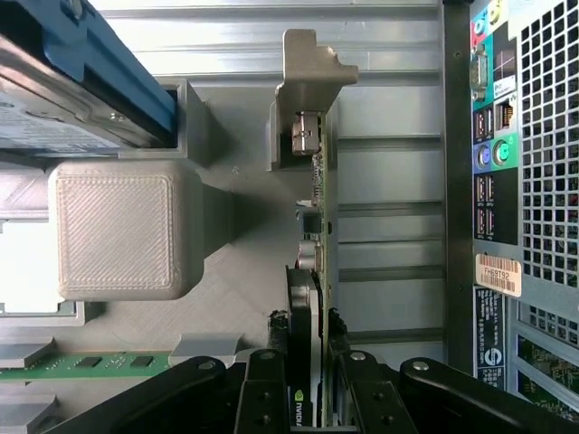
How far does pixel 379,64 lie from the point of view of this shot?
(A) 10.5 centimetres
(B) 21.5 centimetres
B
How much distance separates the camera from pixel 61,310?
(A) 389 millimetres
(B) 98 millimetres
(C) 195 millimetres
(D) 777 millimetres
C
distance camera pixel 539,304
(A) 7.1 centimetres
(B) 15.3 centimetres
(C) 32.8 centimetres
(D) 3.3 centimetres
B
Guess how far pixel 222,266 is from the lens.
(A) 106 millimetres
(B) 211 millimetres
B
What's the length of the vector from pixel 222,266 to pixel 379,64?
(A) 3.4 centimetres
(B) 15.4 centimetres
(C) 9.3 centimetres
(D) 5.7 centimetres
B
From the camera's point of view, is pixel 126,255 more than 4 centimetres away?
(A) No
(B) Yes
B
